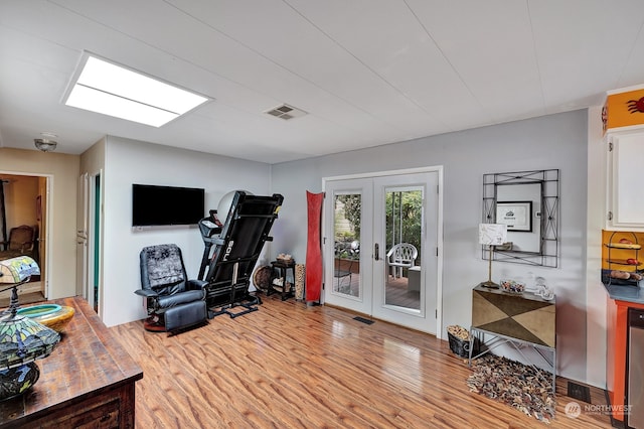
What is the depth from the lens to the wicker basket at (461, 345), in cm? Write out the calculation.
Edge pixels: (448, 343), (479, 349)
Real size across the line of sight ≈ 34.4 cm
Size in pixels = √((479 − 448)² + (349 − 343)²) = 32 px
Focal length ≈ 290 px
Distance from the camera = focal length × real size / size in pixels = 290 × 34.4 / 32 = 311.8 cm
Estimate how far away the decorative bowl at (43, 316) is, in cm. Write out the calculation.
Edge pixels: (19, 308), (64, 329)
Real size across the line of sight ≈ 27.2 cm
Size in pixels = √((64 − 19)² + (329 − 308)²) = 50 px
Distance from the camera = focal length × real size / size in pixels = 290 × 27.2 / 50 = 157.8 cm
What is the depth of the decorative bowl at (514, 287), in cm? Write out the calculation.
Edge pixels: (500, 285), (524, 287)
Real size across the line of sight ≈ 23.5 cm
Size in pixels = √((524 − 500)² + (287 − 285)²) = 24 px
Distance from the camera = focal length × real size / size in pixels = 290 × 23.5 / 24 = 284.0 cm
